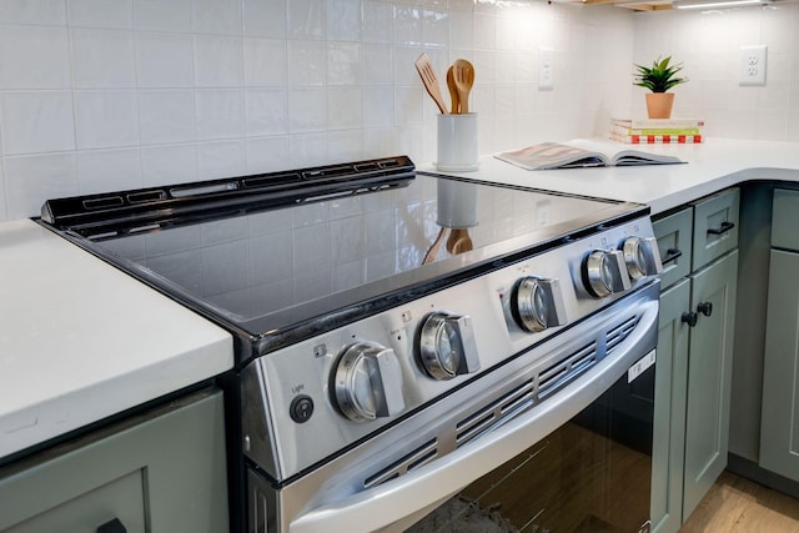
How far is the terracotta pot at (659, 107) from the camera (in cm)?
218.8
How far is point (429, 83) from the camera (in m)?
1.592
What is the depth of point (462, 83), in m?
1.606
